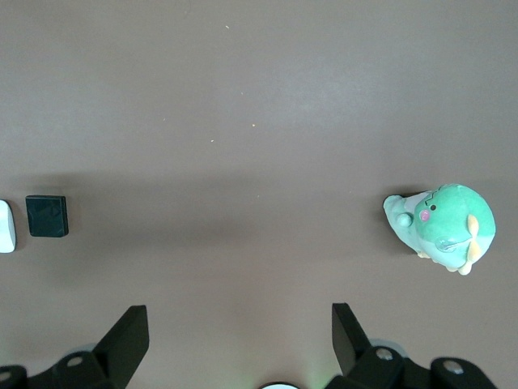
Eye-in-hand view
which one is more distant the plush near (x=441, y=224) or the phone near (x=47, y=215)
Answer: the phone
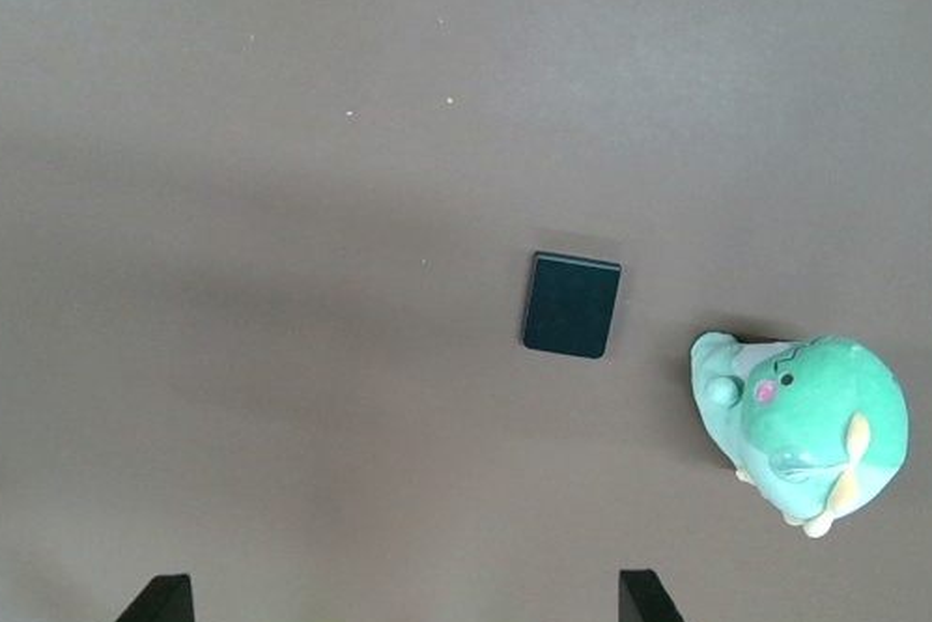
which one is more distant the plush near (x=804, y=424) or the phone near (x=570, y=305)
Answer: the phone
